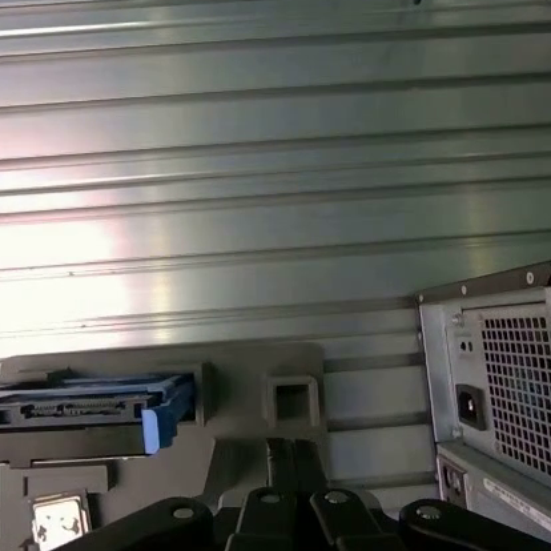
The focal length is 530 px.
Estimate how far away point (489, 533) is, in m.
0.100
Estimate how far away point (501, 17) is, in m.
0.396
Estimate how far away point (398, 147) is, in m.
0.382
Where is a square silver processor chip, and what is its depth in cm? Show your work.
Position in the image: (61, 519)
Endpoints: (32, 527), (87, 516)
Apparent span = √((87 − 32)² + (527 − 516)²) = 56 px
Actual span ≈ 3.5 cm
Distance = focal length × actual span ÷ apparent span = 530 × 3.5 ÷ 56 = 33.1 cm
